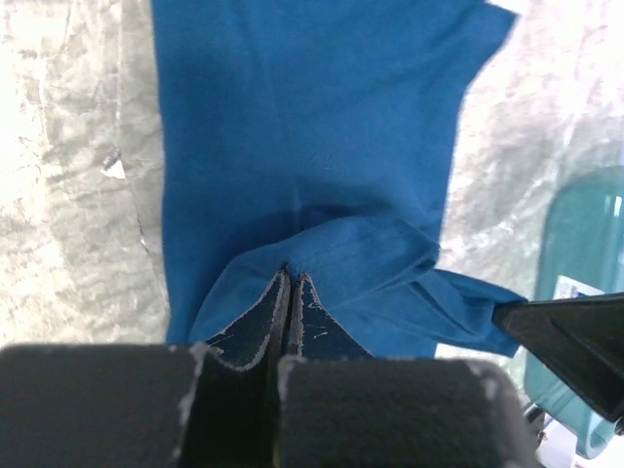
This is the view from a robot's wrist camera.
Prompt: If I'm looking through this camera, how far away is point (597,177) (cm)? Roughly is fine. Answer in JSON.
Response: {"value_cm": 42}

Prompt: Point (122,79) and point (428,196): which of them is farther from the lens? Answer in JSON.
Response: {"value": "point (428,196)"}

Prompt: How far does point (448,63) lie from the point of view of this shot (cm)? Roughly is fine. Answer in JSON.
Response: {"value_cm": 27}

Prompt: Which is the closer of the two, point (297,44) or point (459,179)? Answer in JSON.
Response: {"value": "point (297,44)"}

Prompt: Judging from the image, how far is point (459,179) from point (448,63) (cm)? Roughly is fine. Answer in JSON.
Response: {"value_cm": 10}

Prompt: Tell me the distance between point (597,177) and point (428,196). I need it in cm. Roughly is fine. Answer in JSON.
Response: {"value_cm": 26}

